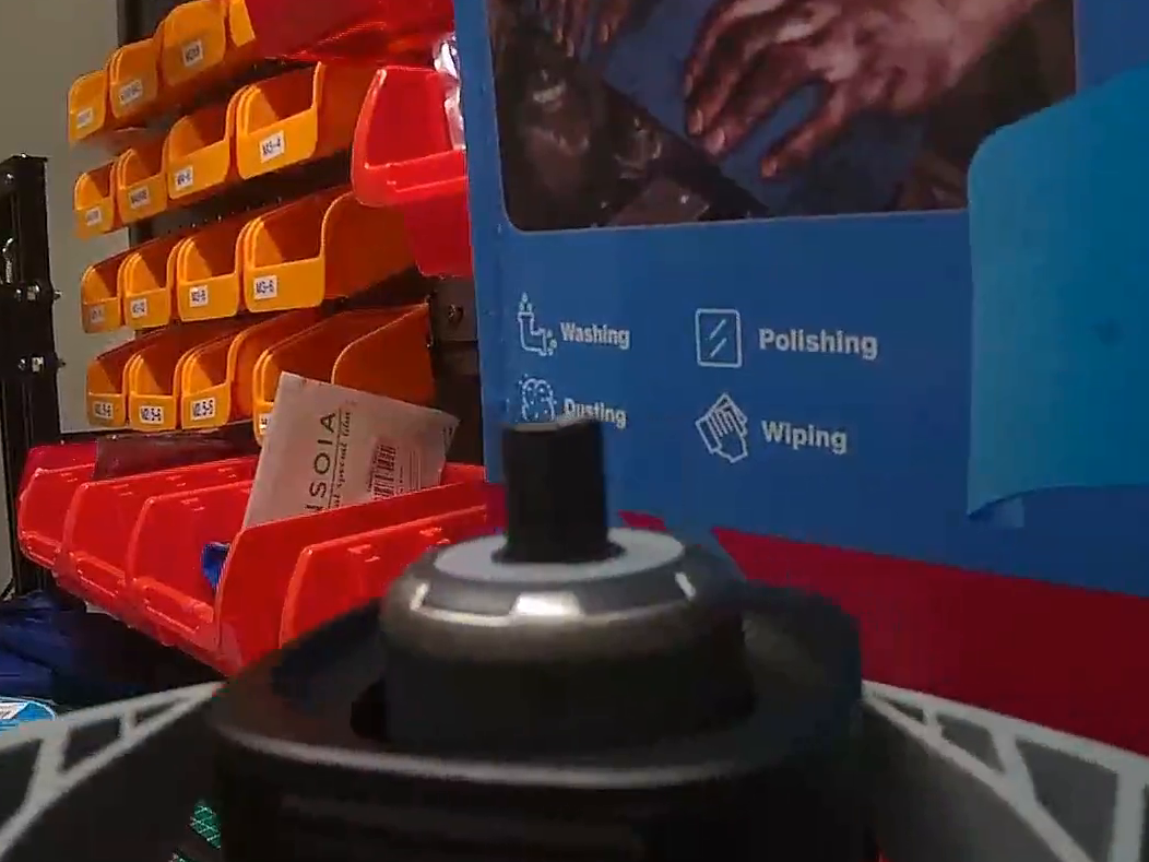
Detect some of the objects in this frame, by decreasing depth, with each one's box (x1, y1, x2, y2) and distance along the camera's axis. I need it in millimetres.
yellow plastic bin: [73, 164, 118, 236], 828 mm
yellow plastic bin: [123, 328, 206, 432], 764 mm
yellow plastic bin: [116, 240, 176, 333], 759 mm
yellow plastic bin: [105, 38, 162, 127], 722 mm
yellow plastic bin: [114, 140, 168, 224], 720 mm
yellow plastic bin: [175, 329, 248, 430], 693 mm
yellow plastic bin: [170, 217, 250, 322], 684 mm
yellow plastic bin: [162, 101, 233, 204], 641 mm
yellow plastic bin: [229, 62, 378, 178], 615 mm
yellow plastic bin: [330, 303, 435, 406], 569 mm
yellow plastic bin: [237, 187, 412, 312], 538 mm
red plastic bin: [351, 67, 472, 278], 354 mm

